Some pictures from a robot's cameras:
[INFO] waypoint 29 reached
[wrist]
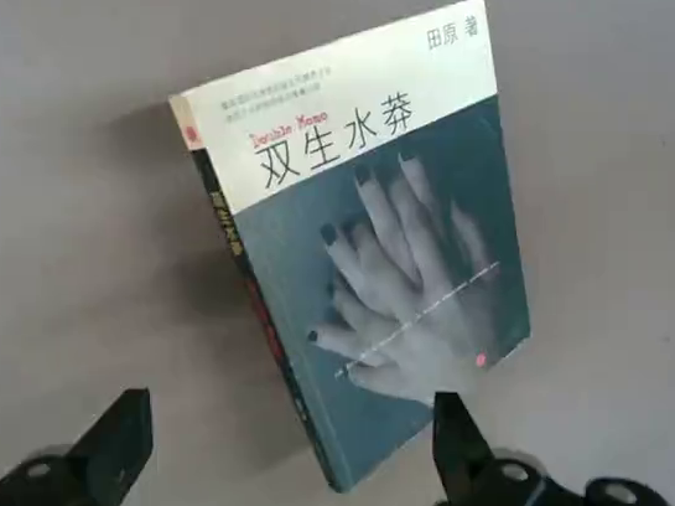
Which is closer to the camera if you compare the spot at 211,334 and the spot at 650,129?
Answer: the spot at 211,334
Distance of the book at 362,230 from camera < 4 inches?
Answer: no
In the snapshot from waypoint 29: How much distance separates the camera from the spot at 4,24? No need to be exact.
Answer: 7 inches
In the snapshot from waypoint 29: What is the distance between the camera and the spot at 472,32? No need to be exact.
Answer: 9 inches
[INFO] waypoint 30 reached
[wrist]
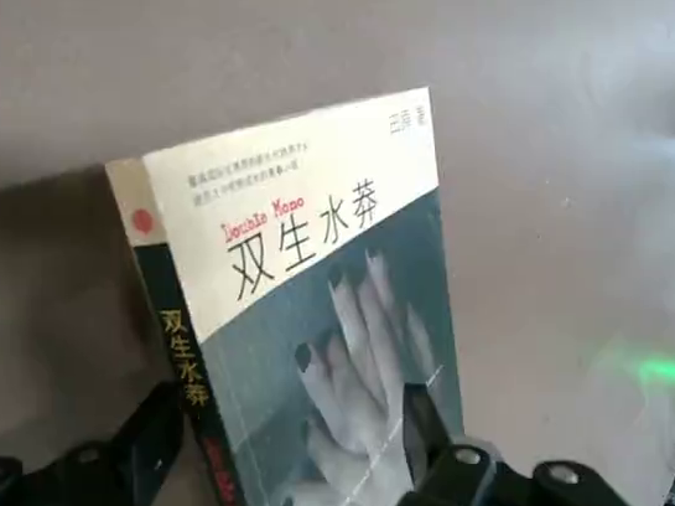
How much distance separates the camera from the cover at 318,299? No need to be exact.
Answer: 7 inches
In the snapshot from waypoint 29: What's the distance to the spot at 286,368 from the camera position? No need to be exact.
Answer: 9 inches
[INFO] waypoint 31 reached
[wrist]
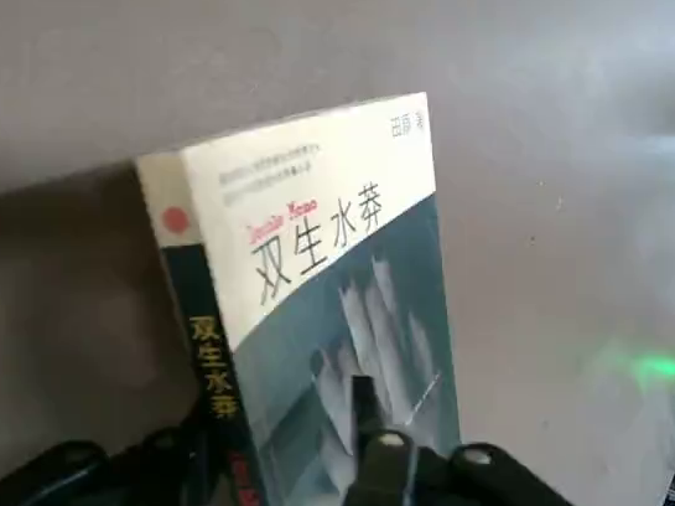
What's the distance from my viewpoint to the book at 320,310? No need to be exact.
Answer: 6 inches
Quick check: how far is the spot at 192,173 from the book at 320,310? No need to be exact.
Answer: 3 inches
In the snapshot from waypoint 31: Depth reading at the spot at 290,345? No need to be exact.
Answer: 5 inches
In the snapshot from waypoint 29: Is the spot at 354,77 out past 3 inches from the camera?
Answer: yes
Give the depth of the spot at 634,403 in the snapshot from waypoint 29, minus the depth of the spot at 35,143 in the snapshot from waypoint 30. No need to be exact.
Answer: 12 inches
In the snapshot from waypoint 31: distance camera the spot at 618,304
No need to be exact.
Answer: 22 inches
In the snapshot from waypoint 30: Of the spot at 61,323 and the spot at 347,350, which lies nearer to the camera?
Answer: the spot at 61,323
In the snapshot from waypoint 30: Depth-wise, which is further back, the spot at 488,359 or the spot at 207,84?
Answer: the spot at 488,359
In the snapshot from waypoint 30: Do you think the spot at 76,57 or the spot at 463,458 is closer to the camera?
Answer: the spot at 463,458
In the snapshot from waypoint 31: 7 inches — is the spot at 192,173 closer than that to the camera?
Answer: yes
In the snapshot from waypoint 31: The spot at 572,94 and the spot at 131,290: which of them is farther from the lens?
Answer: the spot at 572,94
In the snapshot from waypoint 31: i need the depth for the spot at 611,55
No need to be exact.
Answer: 19 inches
